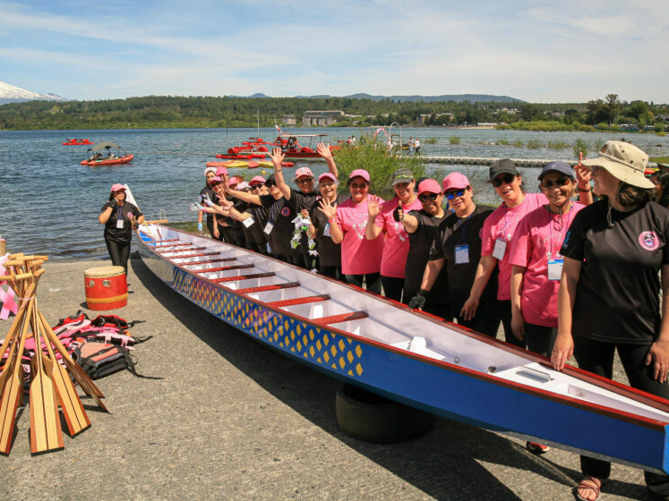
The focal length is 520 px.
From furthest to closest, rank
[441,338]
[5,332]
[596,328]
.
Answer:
[5,332]
[441,338]
[596,328]

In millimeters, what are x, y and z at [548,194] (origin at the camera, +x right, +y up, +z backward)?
(1422, 372, -3446)

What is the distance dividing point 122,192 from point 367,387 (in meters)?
6.05

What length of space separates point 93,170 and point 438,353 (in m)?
44.4

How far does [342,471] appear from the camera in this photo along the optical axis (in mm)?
3692

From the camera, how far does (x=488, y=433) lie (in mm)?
4193

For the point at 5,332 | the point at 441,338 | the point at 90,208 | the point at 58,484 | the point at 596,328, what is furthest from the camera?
the point at 90,208

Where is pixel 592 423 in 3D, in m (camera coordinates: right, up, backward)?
(1.33, -0.90, -2.68)

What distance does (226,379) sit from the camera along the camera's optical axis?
5331mm

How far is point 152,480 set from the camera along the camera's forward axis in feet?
11.9

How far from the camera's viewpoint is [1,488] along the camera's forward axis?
3535mm

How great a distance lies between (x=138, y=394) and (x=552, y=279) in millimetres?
3865

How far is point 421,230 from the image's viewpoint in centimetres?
452

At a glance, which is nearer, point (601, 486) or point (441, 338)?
point (601, 486)

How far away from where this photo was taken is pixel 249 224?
7268mm

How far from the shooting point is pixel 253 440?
13.6 feet

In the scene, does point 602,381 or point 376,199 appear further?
point 376,199

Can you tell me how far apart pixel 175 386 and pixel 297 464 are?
1923mm

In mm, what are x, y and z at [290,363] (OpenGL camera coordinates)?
(-486, -1254, -5728)

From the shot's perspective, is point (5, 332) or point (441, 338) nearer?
point (441, 338)

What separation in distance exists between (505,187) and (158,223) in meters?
10.9

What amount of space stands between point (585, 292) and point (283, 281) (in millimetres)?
4389

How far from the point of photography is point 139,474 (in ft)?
12.1
